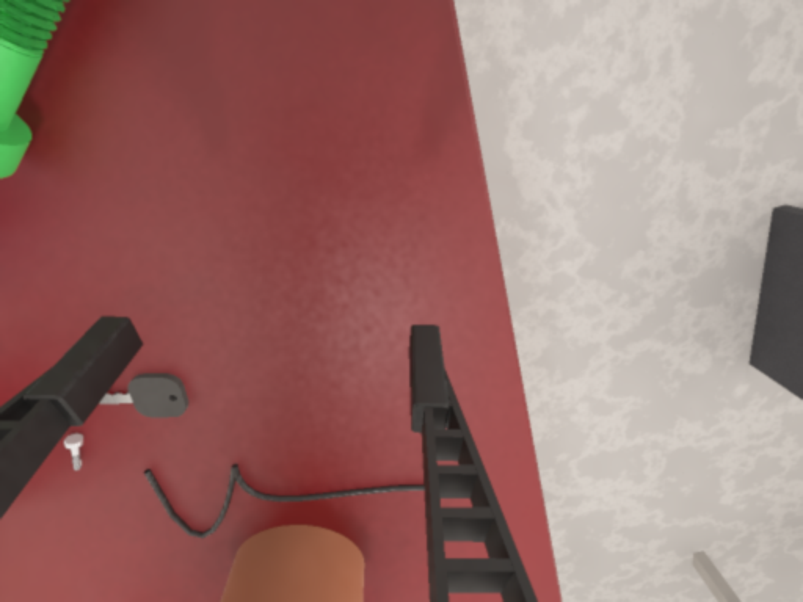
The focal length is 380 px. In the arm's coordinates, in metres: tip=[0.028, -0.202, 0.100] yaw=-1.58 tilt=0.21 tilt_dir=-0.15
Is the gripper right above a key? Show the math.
Key: pixel (152, 395)
Where the gripper would land: (317, 249)
Offset right in the picture: about -0.081 m
Offset up in the picture: about -0.075 m
Picture right, in the arm's axes = (cos(yaw), sin(yaw)) = (cos(-1.58), sin(-1.58)) = (-0.009, -1.000)
Picture up, in the arm's axes = (-sin(yaw), cos(yaw)) = (1.000, -0.009)
Move = offset right * picture right + offset up * picture up = -0.081 * (-0.009, -1.000) + (-0.075) * (1.000, -0.009) = (-0.074, 0.082) m
Goal = tip + move = (0.028, -0.202) + (-0.074, 0.082) = (-0.046, -0.120) m
Length of the move = sqrt((-0.074)^2 + 0.082^2) = 0.110 m
Lined up (within 0.02 m)? 0.110 >= 0.02, so no
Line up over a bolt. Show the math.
Bolt: pixel (74, 442)
Where the gripper would land: (317, 249)
Offset right in the picture: about -0.126 m
Offset up in the picture: about -0.103 m
Picture right, in the arm's axes = (cos(yaw), sin(yaw)) = (cos(-1.58), sin(-1.58)) = (-0.009, -1.000)
Picture up, in the arm's axes = (-sin(yaw), cos(yaw)) = (1.000, -0.009)
Move = offset right * picture right + offset up * picture up = -0.126 * (-0.009, -1.000) + (-0.103) * (1.000, -0.009) = (-0.102, 0.127) m
Goal = tip + move = (0.028, -0.202) + (-0.102, 0.127) = (-0.074, -0.075) m
Length of the move = sqrt((-0.102)^2 + 0.127^2) = 0.163 m
Lined up already (within 0.02 m)? 0.163 >= 0.02, so no
